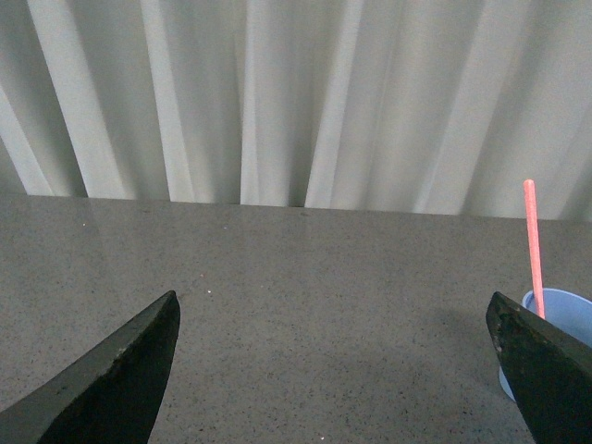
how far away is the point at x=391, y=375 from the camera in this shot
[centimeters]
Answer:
Roughly 38.5 cm from the viewpoint.
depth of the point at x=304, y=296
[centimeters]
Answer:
Maybe 48.2 cm.
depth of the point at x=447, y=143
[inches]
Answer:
Close to 23.5 in.
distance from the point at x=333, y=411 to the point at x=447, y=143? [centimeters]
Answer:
About 44.9 cm apart.
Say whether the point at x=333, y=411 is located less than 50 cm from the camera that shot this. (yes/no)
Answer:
yes
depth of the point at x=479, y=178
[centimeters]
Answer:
Close to 65.8 cm.
